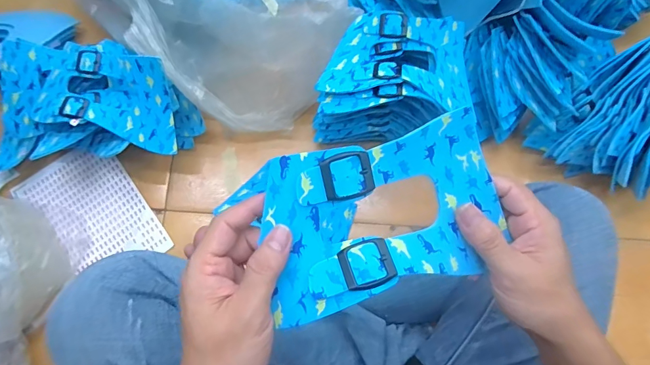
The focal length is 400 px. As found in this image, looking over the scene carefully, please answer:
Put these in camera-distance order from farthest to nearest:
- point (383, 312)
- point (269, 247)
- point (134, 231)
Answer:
point (134, 231) → point (383, 312) → point (269, 247)

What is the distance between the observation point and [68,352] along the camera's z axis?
0.327 metres

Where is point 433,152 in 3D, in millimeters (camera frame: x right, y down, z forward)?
(73, -20, 269)

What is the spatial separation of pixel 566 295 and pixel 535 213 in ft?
0.189

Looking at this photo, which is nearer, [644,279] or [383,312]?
[383,312]

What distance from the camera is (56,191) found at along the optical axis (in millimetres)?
575

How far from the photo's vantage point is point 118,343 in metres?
0.321

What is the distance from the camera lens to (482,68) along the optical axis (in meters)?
0.531

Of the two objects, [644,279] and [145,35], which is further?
[644,279]

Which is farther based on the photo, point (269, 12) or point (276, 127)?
point (276, 127)

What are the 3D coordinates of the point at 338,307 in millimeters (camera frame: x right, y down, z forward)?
(8, 79, 252)

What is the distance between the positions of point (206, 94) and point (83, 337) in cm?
32.5

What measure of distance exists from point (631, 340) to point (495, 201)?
446 millimetres

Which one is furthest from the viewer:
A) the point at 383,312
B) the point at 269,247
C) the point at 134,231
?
the point at 134,231

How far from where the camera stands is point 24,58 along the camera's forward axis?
1.678ft

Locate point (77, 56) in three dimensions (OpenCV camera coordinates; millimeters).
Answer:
(-312, -159, 504)

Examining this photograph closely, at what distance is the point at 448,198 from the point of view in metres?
0.279

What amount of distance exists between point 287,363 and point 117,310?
17.2 cm

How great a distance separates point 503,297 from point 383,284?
92mm

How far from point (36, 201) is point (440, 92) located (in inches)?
22.36

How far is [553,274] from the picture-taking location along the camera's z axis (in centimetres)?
27.0

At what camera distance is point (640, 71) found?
521mm

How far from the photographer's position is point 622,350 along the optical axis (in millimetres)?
548
